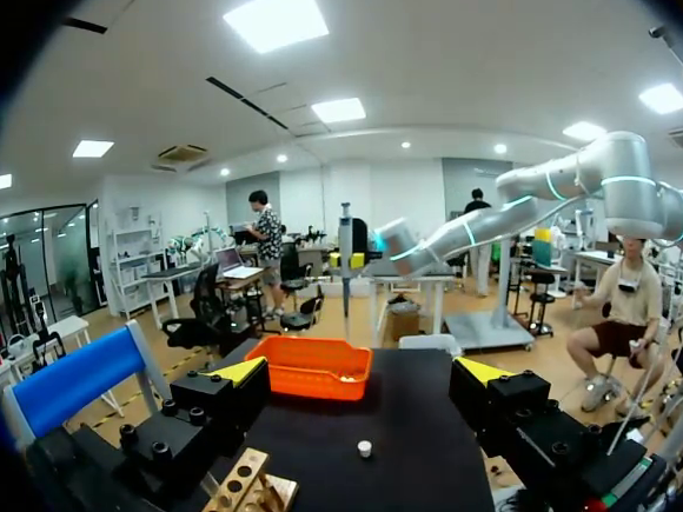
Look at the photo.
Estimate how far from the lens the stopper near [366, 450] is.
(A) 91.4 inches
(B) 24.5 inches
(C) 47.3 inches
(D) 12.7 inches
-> (D) 12.7 inches
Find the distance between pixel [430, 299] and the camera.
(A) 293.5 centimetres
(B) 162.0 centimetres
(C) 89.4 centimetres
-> (A) 293.5 centimetres
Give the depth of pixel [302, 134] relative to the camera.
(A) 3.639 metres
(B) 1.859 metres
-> (A) 3.639 metres
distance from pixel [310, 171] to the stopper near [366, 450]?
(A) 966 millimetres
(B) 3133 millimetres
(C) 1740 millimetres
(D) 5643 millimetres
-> (D) 5643 millimetres
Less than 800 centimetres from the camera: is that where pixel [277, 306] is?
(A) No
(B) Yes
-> (B) Yes
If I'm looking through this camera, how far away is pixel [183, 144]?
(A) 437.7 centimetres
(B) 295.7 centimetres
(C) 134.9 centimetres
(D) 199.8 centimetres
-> (B) 295.7 centimetres
